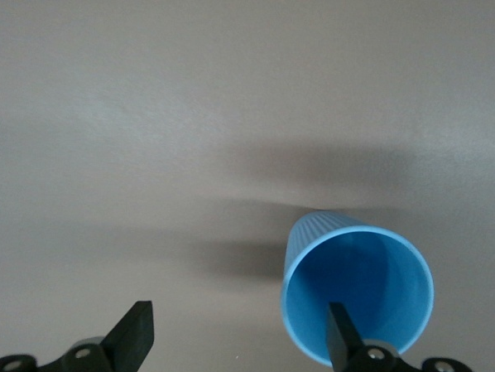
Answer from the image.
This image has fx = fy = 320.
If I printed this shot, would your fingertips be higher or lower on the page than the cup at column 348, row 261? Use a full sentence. In the shot, the fingertips appear lower than the cup at column 348, row 261.
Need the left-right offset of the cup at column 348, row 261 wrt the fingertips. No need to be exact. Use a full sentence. The side offset from the fingertips to the cup at column 348, row 261 works out to 8 cm to the right.
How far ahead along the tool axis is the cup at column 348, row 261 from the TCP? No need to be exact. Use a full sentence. Counting only the direction the gripper points, the cup at column 348, row 261 is ahead of the jaw tips by 11 cm.
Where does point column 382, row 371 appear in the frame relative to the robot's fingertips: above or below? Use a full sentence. Point column 382, row 371 appears below the robot's fingertips in the frame.
